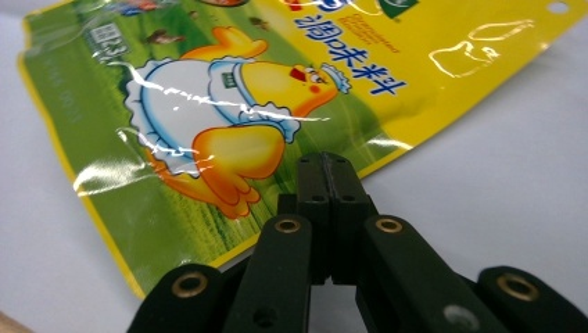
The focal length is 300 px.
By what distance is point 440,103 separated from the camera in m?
0.161

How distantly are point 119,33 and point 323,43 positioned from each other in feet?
0.363

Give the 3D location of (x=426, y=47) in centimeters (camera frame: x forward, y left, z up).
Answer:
(17.2, -7.7, 6.9)

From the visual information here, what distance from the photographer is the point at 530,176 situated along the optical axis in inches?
5.79

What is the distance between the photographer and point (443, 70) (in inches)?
6.57

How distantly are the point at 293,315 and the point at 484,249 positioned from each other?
0.120m

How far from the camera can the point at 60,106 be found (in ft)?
0.443

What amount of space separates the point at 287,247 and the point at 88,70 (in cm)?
14.2

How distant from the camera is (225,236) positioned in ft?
0.365

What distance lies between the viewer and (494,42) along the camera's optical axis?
0.165 metres

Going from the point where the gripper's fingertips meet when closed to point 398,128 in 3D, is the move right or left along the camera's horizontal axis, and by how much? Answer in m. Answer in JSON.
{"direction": "right", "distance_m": 0.045}

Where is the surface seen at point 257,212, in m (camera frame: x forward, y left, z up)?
(0.118, 0.014, -0.018)

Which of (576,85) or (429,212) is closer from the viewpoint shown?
(429,212)

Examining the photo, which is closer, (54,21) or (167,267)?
(167,267)

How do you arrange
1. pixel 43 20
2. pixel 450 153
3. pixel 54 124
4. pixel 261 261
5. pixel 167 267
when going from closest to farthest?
pixel 261 261 → pixel 167 267 → pixel 54 124 → pixel 450 153 → pixel 43 20

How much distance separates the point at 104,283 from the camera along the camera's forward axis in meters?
0.122

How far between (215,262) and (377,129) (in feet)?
0.319

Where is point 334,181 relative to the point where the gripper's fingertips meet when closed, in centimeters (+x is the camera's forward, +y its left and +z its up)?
(-2.2, -0.4, 0.4)

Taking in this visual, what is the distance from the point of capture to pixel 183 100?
133 mm

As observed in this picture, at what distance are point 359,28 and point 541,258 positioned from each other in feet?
0.481

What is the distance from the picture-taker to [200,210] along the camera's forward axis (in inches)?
4.58

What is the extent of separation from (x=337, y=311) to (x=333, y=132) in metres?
0.076

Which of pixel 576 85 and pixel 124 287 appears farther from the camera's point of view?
pixel 576 85

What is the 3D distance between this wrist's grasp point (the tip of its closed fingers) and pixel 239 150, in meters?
0.040

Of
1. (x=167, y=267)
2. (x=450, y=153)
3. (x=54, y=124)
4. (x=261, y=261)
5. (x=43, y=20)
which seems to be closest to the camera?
(x=261, y=261)

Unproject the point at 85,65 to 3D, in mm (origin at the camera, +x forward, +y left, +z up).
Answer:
(147, 102, 50)

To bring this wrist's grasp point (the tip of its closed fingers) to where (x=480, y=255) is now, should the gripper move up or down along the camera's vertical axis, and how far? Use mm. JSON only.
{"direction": "down", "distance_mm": 31}
